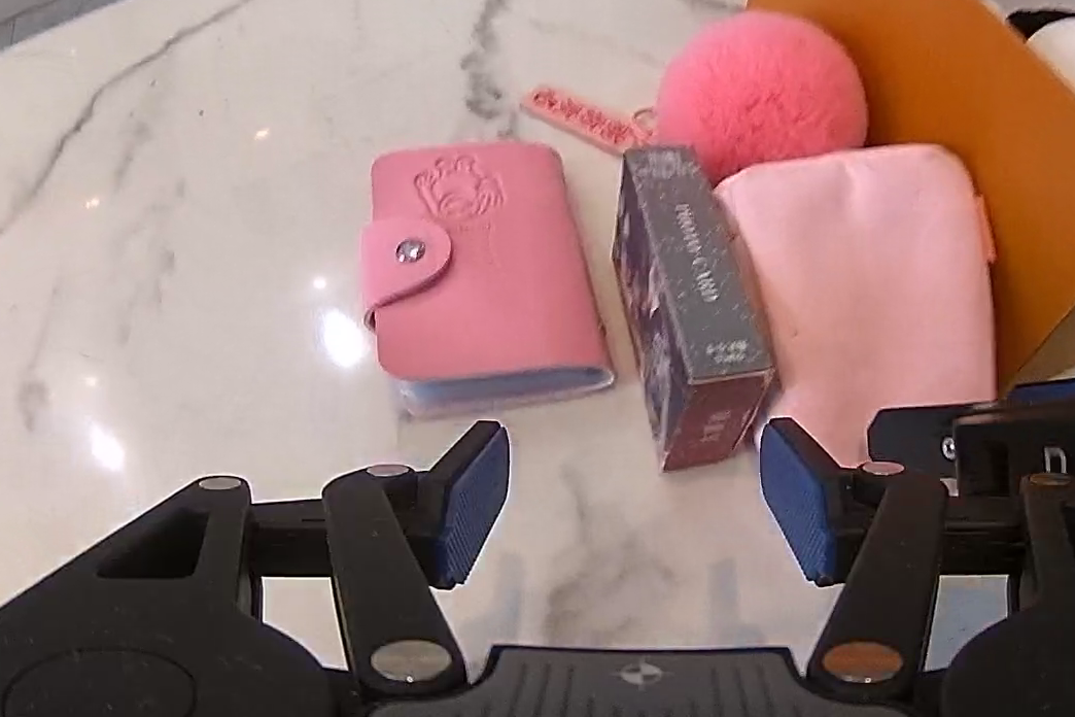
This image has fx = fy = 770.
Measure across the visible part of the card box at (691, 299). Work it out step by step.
Real span ≈ 10.0 cm
Endpoints: (656, 145), (728, 458)
Span in the image = √((728 − 656)² + (458 − 145)²) = 321 px
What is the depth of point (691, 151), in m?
0.244
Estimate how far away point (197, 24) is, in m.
0.362
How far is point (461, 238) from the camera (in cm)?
25.9
